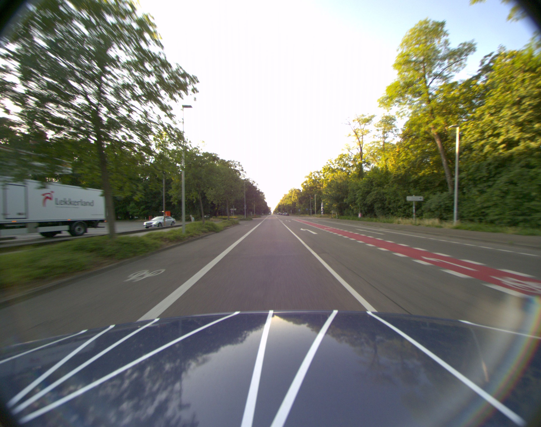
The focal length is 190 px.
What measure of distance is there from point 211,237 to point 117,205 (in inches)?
2272

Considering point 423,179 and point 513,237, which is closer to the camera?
point 513,237

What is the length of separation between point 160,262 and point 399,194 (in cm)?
2789

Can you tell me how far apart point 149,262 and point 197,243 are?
14.2 feet

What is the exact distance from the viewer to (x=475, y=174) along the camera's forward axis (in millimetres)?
15980

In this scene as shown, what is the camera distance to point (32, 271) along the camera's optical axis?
14.7ft

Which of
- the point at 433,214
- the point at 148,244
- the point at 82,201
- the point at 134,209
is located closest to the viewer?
the point at 148,244

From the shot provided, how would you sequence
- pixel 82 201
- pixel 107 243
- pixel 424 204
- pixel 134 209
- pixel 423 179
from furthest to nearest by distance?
pixel 134 209, pixel 423 179, pixel 424 204, pixel 82 201, pixel 107 243

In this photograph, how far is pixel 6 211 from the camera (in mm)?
10266

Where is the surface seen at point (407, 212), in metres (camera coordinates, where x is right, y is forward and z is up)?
(16.92, 23.60, 0.43)

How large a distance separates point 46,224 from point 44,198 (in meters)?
2.00

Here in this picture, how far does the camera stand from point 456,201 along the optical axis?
16.1m

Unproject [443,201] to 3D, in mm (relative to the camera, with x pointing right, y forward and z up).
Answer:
(16487, 18194, 1333)

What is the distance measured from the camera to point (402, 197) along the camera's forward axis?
78.9 feet

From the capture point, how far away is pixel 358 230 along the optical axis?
17.2 m

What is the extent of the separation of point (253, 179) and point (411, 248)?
39.5 metres

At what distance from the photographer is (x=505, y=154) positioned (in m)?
13.6

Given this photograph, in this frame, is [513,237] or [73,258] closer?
[73,258]

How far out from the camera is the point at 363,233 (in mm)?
14615

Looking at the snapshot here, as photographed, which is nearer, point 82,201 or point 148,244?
point 148,244

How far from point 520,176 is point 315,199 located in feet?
183

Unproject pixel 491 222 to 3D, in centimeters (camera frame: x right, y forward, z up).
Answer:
(1663, 1437, -50)

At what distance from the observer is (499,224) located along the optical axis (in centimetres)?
1333
